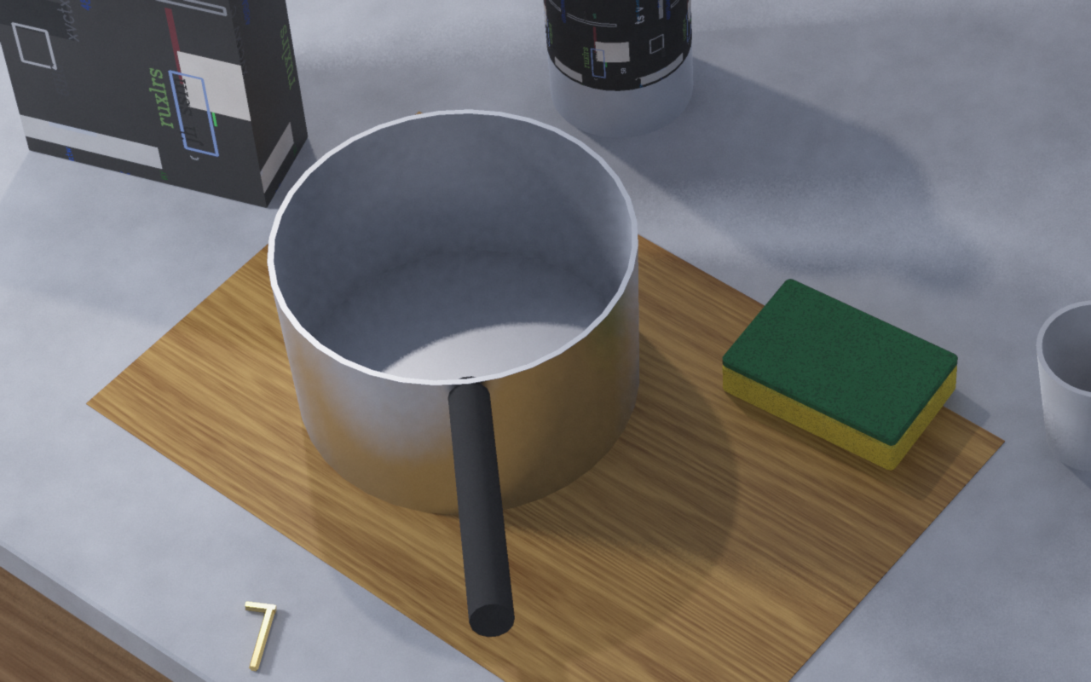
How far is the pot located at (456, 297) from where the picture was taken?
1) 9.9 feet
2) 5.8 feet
2

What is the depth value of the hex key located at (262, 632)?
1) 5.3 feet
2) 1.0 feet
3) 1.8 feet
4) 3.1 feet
1

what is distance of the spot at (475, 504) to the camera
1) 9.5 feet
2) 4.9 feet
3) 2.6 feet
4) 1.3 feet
2

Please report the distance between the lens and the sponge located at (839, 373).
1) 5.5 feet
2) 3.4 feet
1

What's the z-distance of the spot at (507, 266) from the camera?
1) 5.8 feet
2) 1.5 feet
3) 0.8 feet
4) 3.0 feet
1

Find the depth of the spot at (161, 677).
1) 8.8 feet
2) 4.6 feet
1

